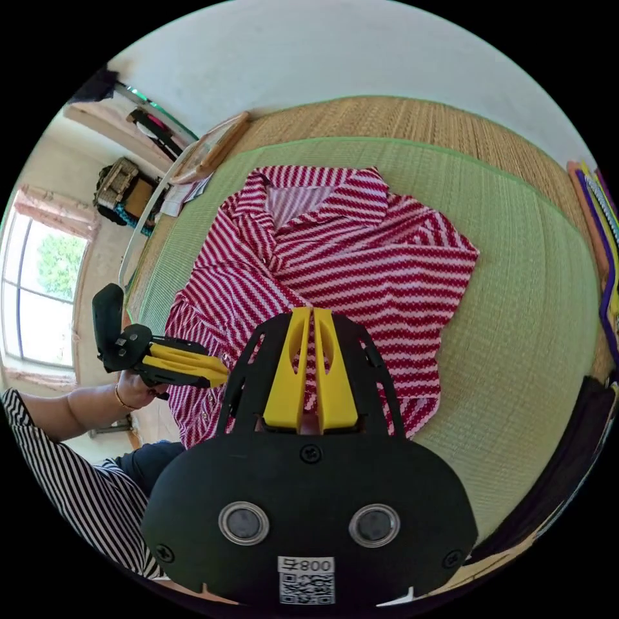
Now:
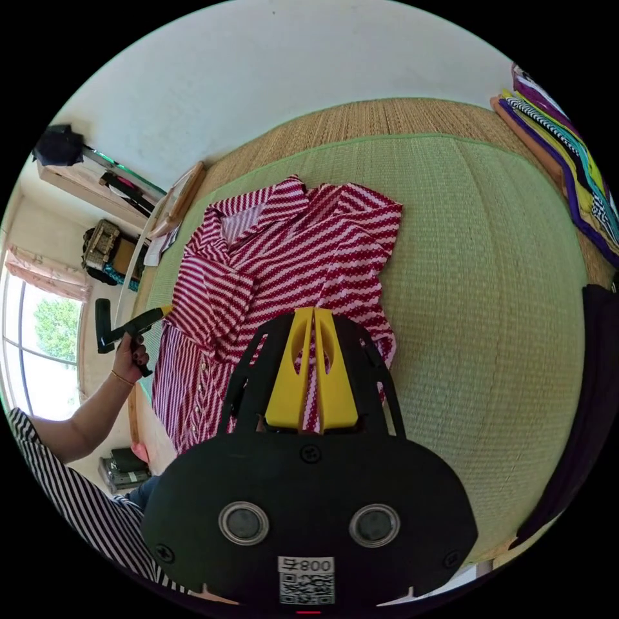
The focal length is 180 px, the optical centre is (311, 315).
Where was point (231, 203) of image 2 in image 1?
[285, 173]
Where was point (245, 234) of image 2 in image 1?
[301, 219]
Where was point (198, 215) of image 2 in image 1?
[236, 172]
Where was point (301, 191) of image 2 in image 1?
[383, 194]
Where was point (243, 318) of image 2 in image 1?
hidden
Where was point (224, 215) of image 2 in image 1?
[272, 184]
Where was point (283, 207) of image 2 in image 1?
[354, 203]
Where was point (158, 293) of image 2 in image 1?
[174, 249]
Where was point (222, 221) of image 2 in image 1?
[269, 191]
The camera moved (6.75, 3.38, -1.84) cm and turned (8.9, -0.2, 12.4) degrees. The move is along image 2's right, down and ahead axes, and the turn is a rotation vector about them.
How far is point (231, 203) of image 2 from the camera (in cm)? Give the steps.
In image 1: (285, 173)
Lens distortion: too large to triangulate
Depth ≈ 28.2 cm
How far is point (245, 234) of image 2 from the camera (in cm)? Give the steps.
In image 1: (301, 219)
Lens distortion: too large to triangulate
Depth ≈ 24.8 cm
